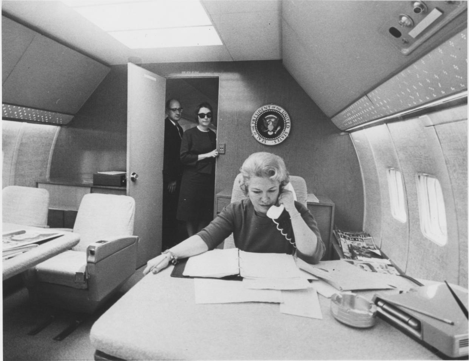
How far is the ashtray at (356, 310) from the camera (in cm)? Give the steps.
Edge pixels: (330, 310), (376, 310)
Actual span ≈ 15.7 cm
Apparent span = 376 - 330 = 46 px
Focal length ≈ 300 px
Depth = focal length × actual span / apparent span = 300 × 15.7 / 46 = 102.4 cm
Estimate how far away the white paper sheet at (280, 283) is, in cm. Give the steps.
Edge pixels: (243, 284), (310, 283)
Actual span ≈ 27.8 cm
Apparent span = √((310 - 243)² + (284 - 283)²) = 67 px
Depth = focal length × actual span / apparent span = 300 × 27.8 / 67 = 124.5 cm
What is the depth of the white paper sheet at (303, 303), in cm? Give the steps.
Edge pixels: (279, 308), (321, 308)
Actual span ≈ 15.5 cm
Apparent span = 321 - 279 = 42 px
Depth = focal length × actual span / apparent span = 300 × 15.5 / 42 = 110.7 cm
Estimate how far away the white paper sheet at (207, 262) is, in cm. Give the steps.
Edge pixels: (184, 268), (239, 265)
Actual span ≈ 26.2 cm
Apparent span = √((239 - 184)² + (268 - 265)²) = 55 px
Depth = focal length × actual span / apparent span = 300 × 26.2 / 55 = 142.9 cm
